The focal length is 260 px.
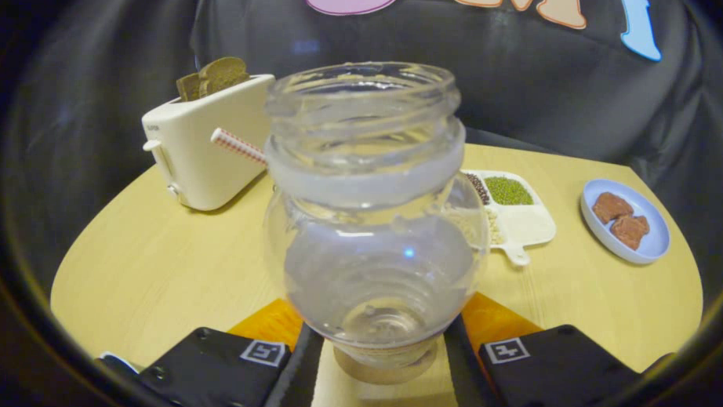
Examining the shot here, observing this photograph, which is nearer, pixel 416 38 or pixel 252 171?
pixel 252 171

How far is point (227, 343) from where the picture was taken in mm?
72

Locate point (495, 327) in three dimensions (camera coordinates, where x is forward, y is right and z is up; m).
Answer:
(0.087, 0.054, -0.062)

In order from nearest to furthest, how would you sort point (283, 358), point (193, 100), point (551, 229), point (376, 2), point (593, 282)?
point (283, 358), point (593, 282), point (551, 229), point (193, 100), point (376, 2)

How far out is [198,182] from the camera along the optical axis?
277 millimetres

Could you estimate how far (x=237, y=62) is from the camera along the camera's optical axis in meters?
0.311

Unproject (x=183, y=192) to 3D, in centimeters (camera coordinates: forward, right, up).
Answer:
(28.7, -24.2, 1.1)

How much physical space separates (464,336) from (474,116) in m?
0.583

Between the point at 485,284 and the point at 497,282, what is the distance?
0.042 feet

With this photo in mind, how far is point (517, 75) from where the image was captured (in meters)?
0.424

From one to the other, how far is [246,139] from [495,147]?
0.431 metres

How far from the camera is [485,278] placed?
0.715 feet

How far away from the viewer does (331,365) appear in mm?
159

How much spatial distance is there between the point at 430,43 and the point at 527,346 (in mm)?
606

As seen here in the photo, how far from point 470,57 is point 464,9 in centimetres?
13.4

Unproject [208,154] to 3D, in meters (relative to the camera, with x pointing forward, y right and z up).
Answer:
(0.273, -0.192, 0.064)

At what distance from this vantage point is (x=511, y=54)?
0.394 m

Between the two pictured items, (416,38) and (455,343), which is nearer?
(455,343)

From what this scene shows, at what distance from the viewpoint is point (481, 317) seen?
9.7 cm

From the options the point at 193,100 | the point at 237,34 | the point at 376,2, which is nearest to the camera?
the point at 193,100

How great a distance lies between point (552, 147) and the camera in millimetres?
500

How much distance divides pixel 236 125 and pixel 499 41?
0.543 m

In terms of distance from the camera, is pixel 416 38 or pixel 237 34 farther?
pixel 237 34
